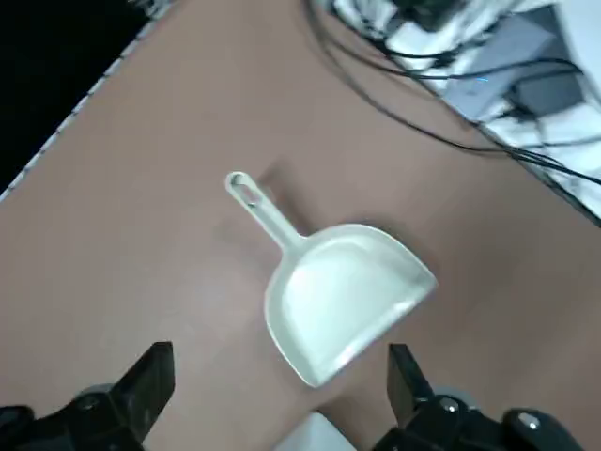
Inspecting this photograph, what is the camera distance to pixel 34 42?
0.582m

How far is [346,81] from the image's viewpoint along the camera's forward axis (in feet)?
1.796

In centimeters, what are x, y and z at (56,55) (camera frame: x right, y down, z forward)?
(-40.0, -28.5, 58.9)

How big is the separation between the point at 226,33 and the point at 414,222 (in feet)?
1.348

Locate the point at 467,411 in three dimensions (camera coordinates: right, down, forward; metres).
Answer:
(0.042, 0.046, 0.093)

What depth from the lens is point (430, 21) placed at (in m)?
0.518

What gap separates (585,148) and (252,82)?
0.497 m

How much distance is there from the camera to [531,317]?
509 mm

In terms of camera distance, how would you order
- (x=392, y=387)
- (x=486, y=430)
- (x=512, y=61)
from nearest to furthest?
(x=486, y=430) → (x=392, y=387) → (x=512, y=61)

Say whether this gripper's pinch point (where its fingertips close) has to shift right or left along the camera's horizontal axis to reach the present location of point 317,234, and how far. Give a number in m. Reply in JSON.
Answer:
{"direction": "right", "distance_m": 0.031}

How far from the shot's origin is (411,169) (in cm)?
53.3

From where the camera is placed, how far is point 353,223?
21.09 inches

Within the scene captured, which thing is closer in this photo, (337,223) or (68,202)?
(337,223)

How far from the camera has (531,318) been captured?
509mm

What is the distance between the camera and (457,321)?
517 millimetres

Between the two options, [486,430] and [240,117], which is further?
[240,117]

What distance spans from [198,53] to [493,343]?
2.032 ft

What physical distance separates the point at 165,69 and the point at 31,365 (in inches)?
19.94

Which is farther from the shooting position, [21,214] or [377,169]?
[21,214]

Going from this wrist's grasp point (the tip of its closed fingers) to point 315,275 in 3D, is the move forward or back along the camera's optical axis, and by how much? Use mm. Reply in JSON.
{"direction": "forward", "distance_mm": 378}

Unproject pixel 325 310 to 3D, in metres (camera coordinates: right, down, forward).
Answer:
(0.034, 0.116, 0.529)

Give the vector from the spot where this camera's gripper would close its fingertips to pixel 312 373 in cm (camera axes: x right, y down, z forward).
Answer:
(2.3, 15.6, 37.1)

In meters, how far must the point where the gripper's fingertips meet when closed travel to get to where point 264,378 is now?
0.414

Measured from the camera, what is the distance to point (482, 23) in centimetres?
53.5

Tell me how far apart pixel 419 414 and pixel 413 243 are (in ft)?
1.494

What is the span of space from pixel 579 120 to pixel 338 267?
15.95 inches

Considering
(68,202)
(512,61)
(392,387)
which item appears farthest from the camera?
(68,202)
